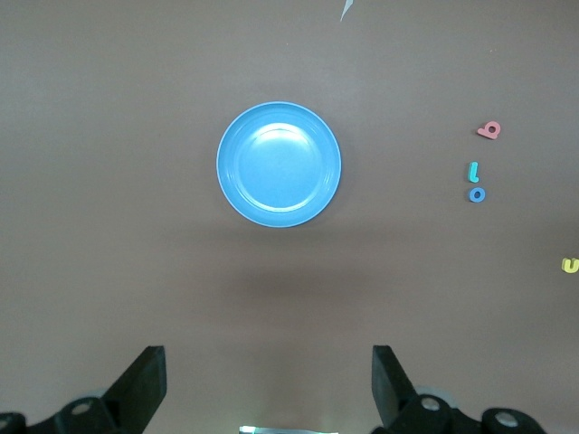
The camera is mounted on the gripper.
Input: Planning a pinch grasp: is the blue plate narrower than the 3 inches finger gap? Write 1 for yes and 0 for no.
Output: 0
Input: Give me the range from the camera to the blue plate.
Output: ~22.5 inches.
